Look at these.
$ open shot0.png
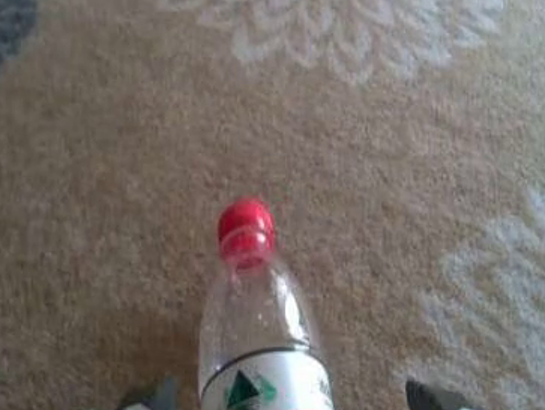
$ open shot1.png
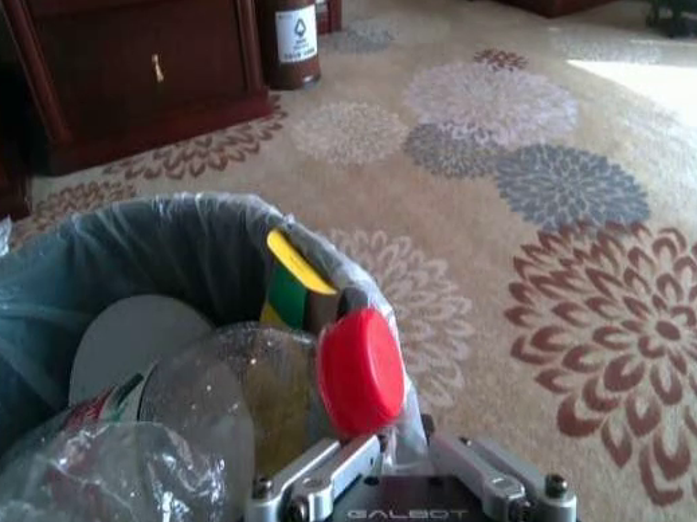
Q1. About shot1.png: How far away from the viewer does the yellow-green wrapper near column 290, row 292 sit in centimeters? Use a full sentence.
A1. Along the camera's viewing axis, the yellow-green wrapper near column 290, row 292 is 19.9 cm out.

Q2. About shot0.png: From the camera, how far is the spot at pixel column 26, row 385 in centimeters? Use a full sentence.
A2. From the look of it, the spot at pixel column 26, row 385 is 25.0 cm from the camera.

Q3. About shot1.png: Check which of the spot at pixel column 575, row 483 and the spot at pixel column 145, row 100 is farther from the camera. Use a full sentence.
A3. Seen from the camera, of the spot at pixel column 575, row 483 and the spot at pixel column 145, row 100 the further one is the spot at pixel column 145, row 100.

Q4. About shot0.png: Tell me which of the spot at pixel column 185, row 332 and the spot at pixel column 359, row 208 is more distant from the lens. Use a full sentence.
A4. In terms of distance to the camera, between the spot at pixel column 185, row 332 and the spot at pixel column 359, row 208 the larger belongs to the spot at pixel column 359, row 208.

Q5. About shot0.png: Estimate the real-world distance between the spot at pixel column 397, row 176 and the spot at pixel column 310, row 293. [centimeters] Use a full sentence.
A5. The distance separating the spot at pixel column 397, row 176 and the spot at pixel column 310, row 293 is roughly 11.6 cm.

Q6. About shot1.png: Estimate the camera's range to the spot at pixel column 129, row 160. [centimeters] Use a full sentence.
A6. The spot at pixel column 129, row 160 has a depth from the camera of 121.7 cm.

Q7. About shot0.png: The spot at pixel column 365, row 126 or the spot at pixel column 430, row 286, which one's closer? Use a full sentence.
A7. Of the spot at pixel column 430, row 286 and the spot at pixel column 365, row 126, nearest the camera position is the spot at pixel column 430, row 286.

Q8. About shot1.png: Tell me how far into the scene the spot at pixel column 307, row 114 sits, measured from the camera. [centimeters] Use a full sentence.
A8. The spot at pixel column 307, row 114 appears at a camera distance of 138.6 cm.

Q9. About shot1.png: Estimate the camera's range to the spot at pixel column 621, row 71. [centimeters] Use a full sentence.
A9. The camera is separated from the spot at pixel column 621, row 71 by 157.4 cm.

